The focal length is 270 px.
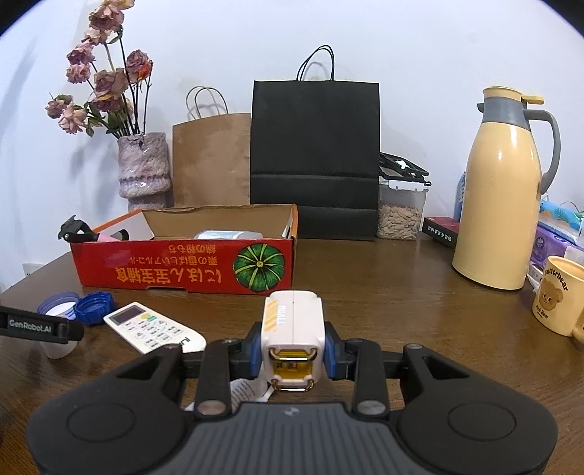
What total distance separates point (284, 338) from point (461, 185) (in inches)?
25.36

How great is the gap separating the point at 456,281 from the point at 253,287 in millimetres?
291

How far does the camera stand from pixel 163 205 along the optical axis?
58.9 centimetres

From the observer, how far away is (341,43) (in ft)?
1.547

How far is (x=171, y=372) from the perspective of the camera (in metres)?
0.072

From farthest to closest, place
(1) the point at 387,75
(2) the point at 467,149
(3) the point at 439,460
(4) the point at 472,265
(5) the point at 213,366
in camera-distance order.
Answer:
(2) the point at 467,149, (1) the point at 387,75, (4) the point at 472,265, (5) the point at 213,366, (3) the point at 439,460

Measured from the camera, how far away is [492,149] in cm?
28.1

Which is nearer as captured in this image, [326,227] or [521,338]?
[521,338]

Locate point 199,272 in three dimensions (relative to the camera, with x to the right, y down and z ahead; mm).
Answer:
(-110, 10, 304)

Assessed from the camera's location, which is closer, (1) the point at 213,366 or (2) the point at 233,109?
(1) the point at 213,366

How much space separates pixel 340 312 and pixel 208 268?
15.7cm

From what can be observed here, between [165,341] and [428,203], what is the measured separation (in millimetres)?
640

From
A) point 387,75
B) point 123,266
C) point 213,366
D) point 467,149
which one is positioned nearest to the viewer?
point 213,366

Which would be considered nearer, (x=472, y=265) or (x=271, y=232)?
(x=472, y=265)

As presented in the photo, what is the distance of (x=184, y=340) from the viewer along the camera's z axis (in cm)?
19.5

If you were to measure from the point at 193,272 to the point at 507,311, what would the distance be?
40.0 cm

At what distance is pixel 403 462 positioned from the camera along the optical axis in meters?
0.037

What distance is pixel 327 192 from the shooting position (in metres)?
0.504

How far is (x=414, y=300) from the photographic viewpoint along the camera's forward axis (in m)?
0.306

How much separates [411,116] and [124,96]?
67.6 centimetres

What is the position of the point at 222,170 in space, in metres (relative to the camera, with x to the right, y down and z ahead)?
(-0.152, -0.201, 0.541)

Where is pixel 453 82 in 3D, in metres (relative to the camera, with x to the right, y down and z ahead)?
(0.401, -0.455, 0.475)

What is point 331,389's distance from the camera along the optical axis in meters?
0.180
